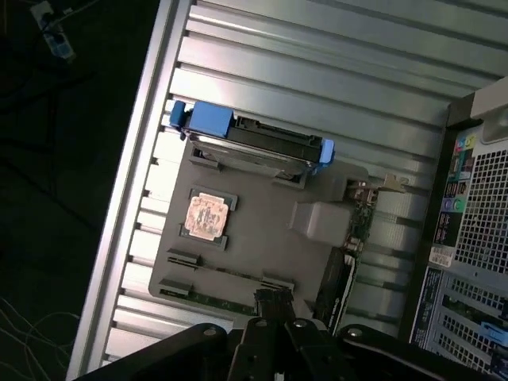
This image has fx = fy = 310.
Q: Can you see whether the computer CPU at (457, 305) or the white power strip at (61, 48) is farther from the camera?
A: white power strip
